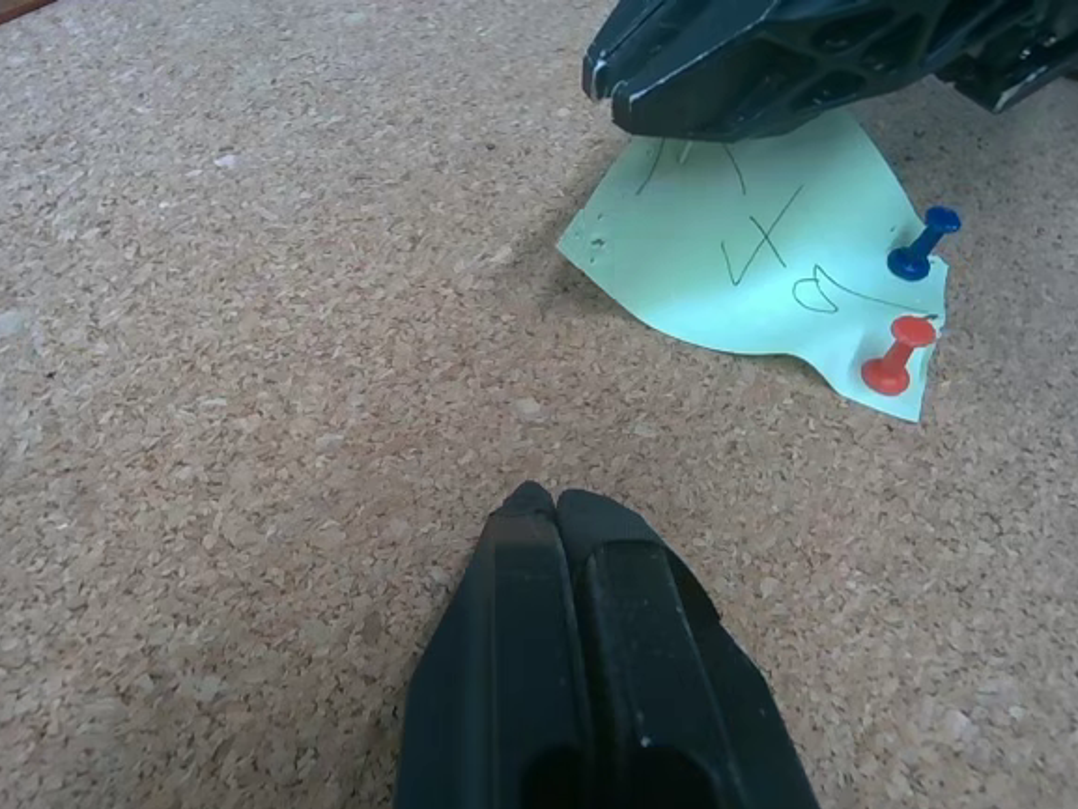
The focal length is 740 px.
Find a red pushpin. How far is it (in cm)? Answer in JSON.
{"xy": [882, 374], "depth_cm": 12.6}
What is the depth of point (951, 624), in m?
0.103
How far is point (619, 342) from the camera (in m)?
0.129
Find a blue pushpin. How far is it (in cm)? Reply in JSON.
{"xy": [908, 260], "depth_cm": 14.2}
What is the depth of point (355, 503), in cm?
10.7
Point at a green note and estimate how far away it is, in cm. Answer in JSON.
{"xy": [750, 247], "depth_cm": 14.0}
